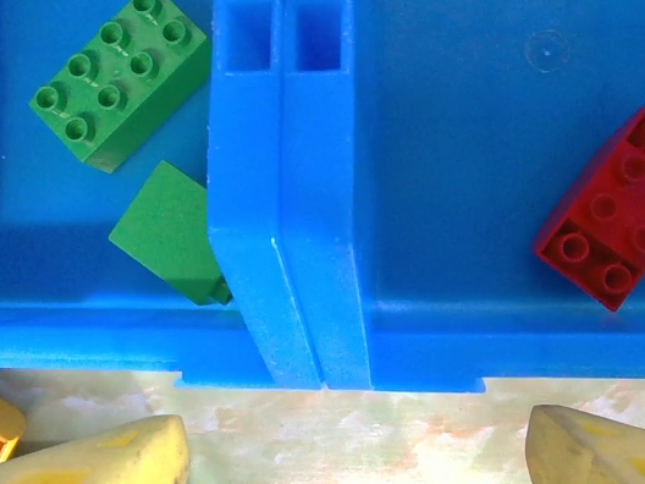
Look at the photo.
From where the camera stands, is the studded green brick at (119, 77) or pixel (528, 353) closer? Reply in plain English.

Pixel (528, 353), by the look of it.

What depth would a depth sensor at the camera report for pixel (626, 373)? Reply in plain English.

Close to 11.6 centimeters.

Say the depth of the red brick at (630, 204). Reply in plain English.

Around 14.9 centimeters.

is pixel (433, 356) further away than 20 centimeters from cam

No.

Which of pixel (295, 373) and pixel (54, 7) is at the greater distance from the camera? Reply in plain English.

That would be pixel (54, 7).

